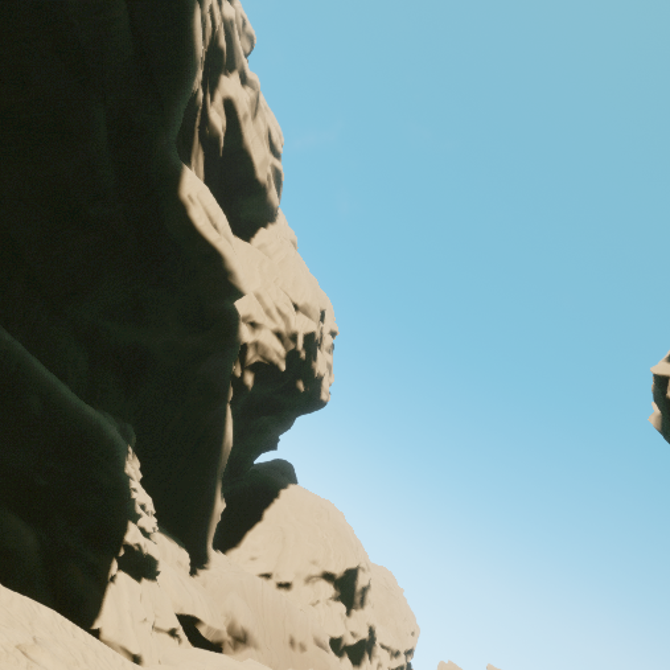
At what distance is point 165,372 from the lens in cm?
2638

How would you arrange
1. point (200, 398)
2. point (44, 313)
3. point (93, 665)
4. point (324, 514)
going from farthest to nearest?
point (324, 514), point (200, 398), point (44, 313), point (93, 665)

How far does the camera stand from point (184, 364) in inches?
1054

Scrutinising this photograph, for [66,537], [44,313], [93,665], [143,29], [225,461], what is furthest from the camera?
[225,461]

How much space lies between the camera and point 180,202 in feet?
74.6

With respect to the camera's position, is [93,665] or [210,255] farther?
[210,255]

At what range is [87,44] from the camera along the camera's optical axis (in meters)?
15.4

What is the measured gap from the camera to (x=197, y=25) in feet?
69.9

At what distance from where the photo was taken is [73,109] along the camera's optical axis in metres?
15.4

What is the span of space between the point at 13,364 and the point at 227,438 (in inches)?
768

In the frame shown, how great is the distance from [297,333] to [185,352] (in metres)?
16.5

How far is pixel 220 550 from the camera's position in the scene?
34.9 metres

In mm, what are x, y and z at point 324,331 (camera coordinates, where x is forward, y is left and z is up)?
(58767, 1672, 548)

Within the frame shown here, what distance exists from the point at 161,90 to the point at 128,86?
3411mm

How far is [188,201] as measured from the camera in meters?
22.7

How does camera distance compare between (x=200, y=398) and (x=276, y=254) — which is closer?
(x=200, y=398)

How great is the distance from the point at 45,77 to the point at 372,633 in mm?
53225

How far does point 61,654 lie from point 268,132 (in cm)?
5398

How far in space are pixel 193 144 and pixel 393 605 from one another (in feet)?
213

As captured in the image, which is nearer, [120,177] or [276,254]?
[120,177]

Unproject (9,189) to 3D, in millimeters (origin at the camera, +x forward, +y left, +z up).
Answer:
(15338, 12067, 5375)

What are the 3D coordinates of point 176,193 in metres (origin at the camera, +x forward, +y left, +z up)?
(22.48, 8.57, 7.57)

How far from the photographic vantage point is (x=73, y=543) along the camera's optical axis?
13830mm
